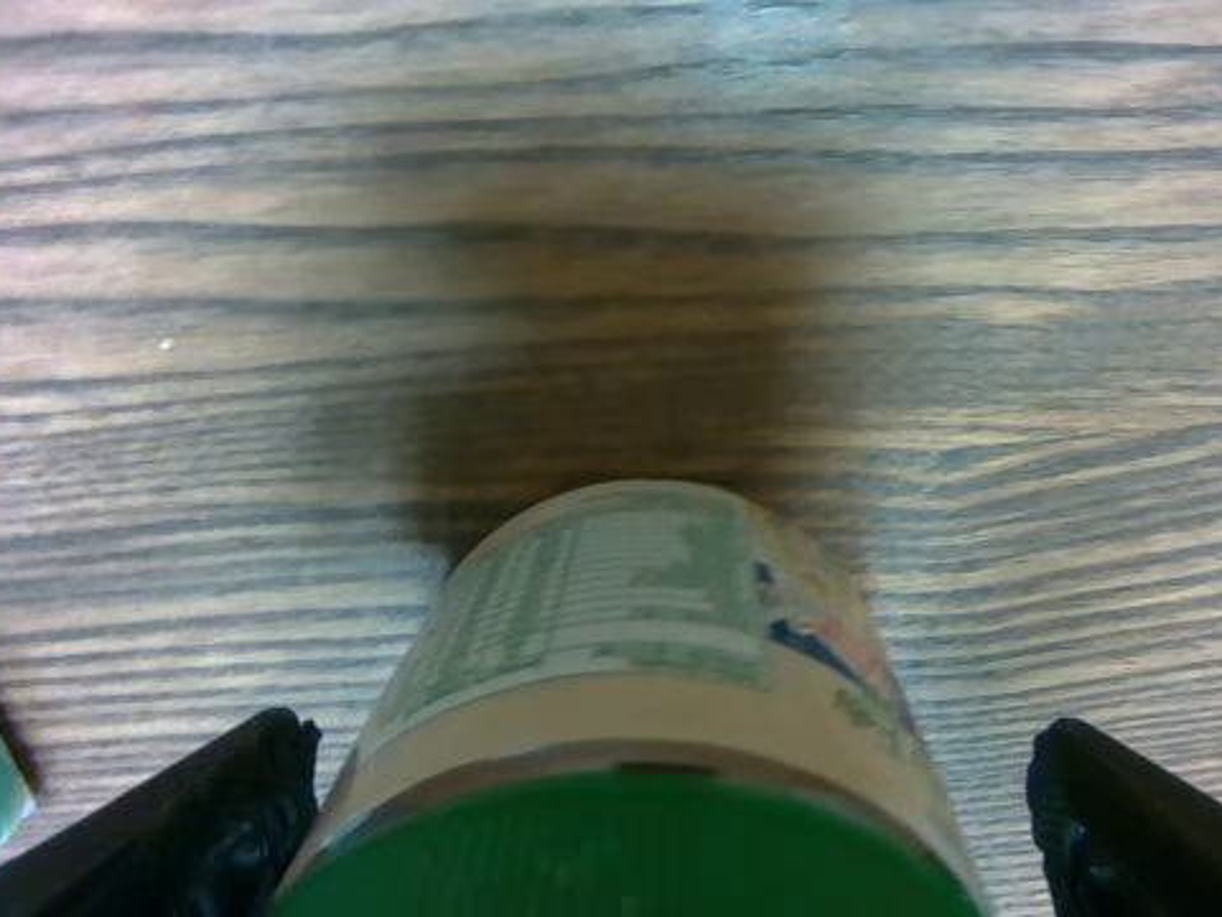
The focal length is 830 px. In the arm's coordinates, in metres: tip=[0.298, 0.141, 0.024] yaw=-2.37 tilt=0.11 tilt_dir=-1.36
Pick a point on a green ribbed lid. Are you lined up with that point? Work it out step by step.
Green ribbed lid: pixel (609, 844)
Going straight down, the gripper lands at: (683, 616)
Error right in the image: about -0.007 m
Error up in the image: about 0.021 m (measured parallel to the ground, though from here the point appears below the landing spot)
Image right, in the arm's axes = (cos(yaw), sin(yaw)) = (cos(-2.37), sin(-2.37)) = (-0.717, -0.697)
Image up, in the arm's axes = (-sin(yaw), cos(yaw)) = (0.697, -0.717)
Move = error right * image right + error up * image up = -0.007 * (-0.717, -0.697) + 0.021 * (0.697, -0.717) = (0.020, -0.010) m
Goal = tip + move = (0.298, 0.141) + (0.020, -0.010) = (0.318, 0.131) m
Length of the move = sqrt(0.020^2 + (-0.010)^2) = 0.022 m
Lined up (within 0.02 m)? 0.022 >= 0.02, so no
